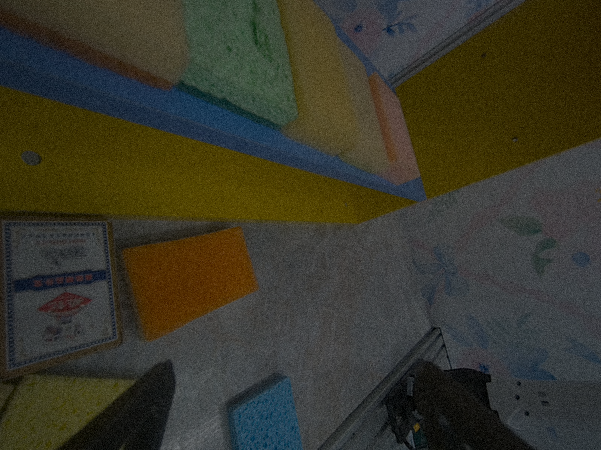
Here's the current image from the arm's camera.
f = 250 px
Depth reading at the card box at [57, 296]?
That's 0.156 m.
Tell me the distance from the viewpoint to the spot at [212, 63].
It's 0.113 m away.
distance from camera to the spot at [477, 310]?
I'd say 0.689 m.
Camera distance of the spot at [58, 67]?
Estimated at 0.085 m.
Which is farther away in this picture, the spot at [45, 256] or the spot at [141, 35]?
That would be the spot at [45, 256].
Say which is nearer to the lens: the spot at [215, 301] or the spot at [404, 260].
Pretty sure it's the spot at [215, 301].
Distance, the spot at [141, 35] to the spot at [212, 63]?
Around 0.029 m.
